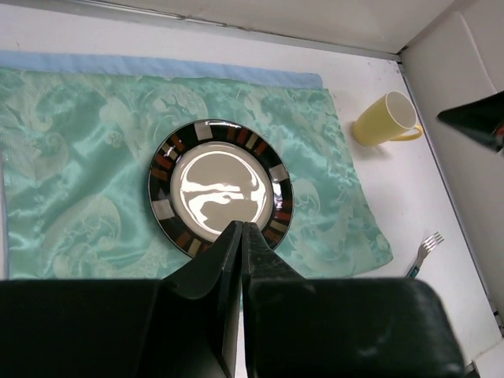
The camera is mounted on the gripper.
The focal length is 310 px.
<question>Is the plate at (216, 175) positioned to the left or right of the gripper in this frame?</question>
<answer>left</answer>
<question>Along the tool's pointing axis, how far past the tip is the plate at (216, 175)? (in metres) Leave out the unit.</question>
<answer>0.228</answer>
